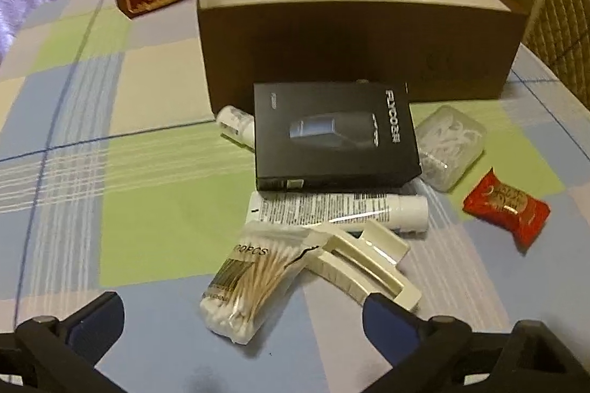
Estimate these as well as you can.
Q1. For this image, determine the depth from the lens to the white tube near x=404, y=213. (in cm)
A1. around 28.1 cm

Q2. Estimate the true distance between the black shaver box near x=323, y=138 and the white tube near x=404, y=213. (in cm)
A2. around 8.4 cm

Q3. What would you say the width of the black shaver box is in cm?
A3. around 8.8 cm

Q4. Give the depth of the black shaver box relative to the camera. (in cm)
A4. around 30.0 cm

